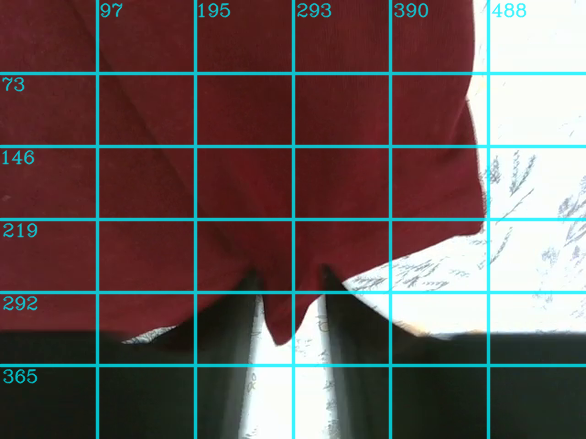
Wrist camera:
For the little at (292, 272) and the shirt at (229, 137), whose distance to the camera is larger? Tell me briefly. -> Probably the little.
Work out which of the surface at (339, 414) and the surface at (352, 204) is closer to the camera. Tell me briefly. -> Closer: the surface at (339, 414)
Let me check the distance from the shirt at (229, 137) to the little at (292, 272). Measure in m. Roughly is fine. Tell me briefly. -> Looks like 0.07 m.
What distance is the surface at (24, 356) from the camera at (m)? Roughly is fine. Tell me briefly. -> 0.03 m from the camera.
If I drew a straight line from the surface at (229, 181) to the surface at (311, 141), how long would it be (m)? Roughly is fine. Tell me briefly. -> The distance is about 0.04 m.
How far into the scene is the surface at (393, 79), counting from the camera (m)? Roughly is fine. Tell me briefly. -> Around 0.13 m.
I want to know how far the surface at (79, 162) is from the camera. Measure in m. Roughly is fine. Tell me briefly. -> 0.13 m.
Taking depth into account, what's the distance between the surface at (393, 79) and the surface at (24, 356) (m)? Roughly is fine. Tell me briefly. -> It's about 0.13 m.
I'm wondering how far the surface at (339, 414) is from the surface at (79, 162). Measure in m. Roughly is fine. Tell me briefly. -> That's roughly 0.12 m.
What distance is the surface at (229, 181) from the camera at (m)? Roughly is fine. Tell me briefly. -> Roughly 0.14 m.
